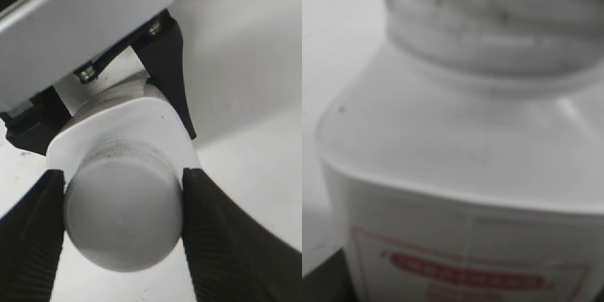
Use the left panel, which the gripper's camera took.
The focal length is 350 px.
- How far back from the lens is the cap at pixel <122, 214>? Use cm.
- 10.9 cm
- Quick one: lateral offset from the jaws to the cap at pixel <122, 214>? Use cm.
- 0.1 cm left
